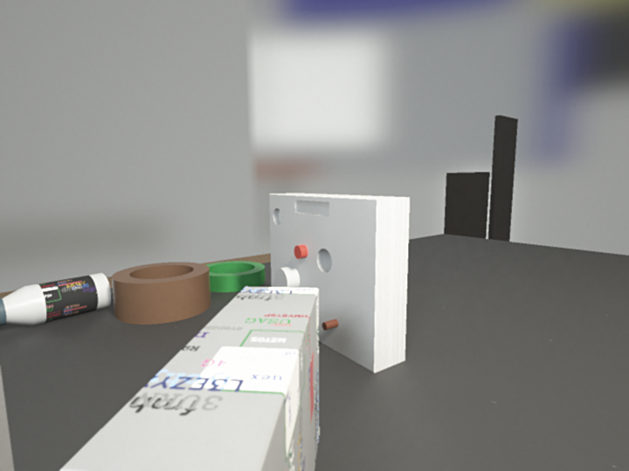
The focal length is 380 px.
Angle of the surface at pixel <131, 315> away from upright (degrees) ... 0°
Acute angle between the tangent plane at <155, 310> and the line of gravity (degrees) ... 0°
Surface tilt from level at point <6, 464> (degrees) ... 90°
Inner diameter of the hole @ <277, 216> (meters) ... 0.02 m
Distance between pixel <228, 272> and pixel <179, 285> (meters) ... 0.20 m
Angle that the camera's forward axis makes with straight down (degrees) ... 82°
